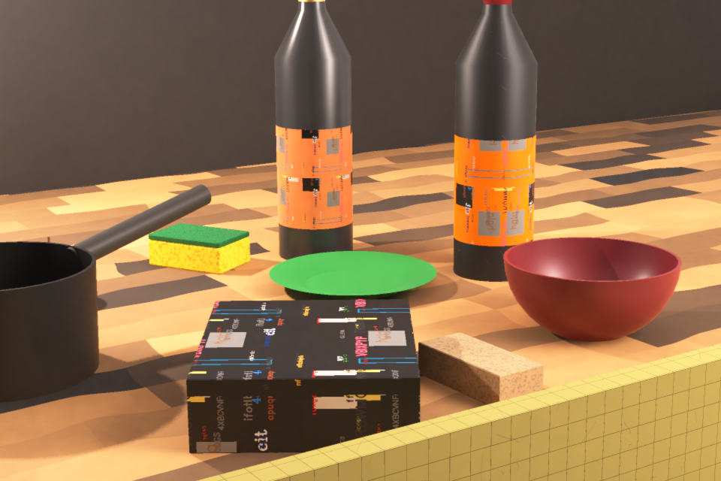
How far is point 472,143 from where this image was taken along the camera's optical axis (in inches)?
52.50

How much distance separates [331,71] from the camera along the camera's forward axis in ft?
4.579

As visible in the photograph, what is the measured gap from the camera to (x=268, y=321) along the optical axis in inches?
40.82

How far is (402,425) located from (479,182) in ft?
1.570

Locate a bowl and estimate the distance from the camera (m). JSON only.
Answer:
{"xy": [591, 299], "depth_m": 1.106}

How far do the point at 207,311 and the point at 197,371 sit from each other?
34.5cm

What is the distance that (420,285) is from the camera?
1.291 metres

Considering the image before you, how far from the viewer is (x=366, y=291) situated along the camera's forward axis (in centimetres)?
131.4

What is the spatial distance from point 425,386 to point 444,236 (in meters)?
0.533

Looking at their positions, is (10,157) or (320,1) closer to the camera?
(320,1)

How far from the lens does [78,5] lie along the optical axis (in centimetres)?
183.9

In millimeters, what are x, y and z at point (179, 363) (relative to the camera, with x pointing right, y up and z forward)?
(-161, -109, 1111)

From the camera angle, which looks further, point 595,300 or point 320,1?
point 320,1

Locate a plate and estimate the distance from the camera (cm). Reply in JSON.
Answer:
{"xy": [352, 274], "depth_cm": 137.8}

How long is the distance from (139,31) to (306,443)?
1127mm

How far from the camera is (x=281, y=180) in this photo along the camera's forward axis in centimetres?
144.2

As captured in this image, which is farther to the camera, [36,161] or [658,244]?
[36,161]

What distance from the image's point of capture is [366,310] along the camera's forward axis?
1065 mm

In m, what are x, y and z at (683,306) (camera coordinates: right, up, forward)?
(0.328, -0.067, 1.267)
